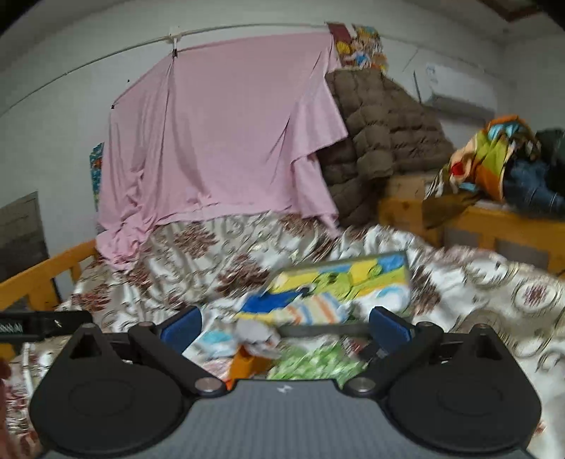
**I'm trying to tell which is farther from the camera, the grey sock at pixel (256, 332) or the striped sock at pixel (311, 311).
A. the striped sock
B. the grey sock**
A

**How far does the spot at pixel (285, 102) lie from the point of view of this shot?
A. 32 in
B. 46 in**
B

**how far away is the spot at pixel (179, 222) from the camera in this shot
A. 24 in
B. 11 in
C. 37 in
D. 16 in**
C

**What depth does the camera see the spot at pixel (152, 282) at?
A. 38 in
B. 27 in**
B

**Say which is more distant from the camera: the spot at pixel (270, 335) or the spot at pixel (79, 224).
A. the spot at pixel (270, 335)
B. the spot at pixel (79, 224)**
B

